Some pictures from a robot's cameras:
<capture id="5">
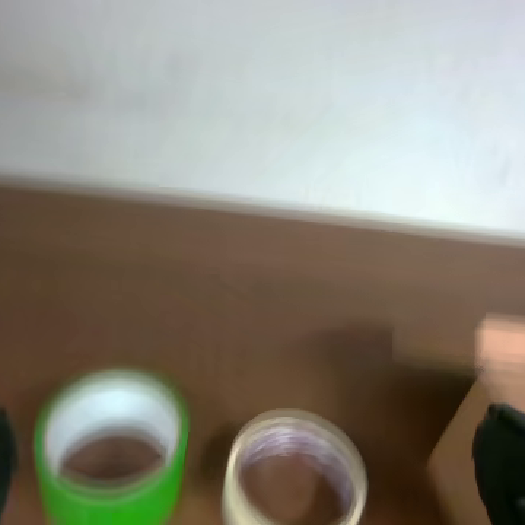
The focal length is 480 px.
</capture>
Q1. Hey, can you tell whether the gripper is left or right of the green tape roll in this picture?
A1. right

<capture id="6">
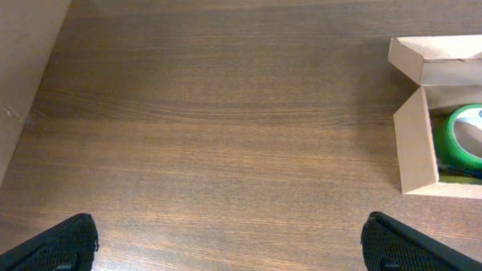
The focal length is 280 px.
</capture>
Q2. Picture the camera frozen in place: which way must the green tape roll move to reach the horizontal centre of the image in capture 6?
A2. left

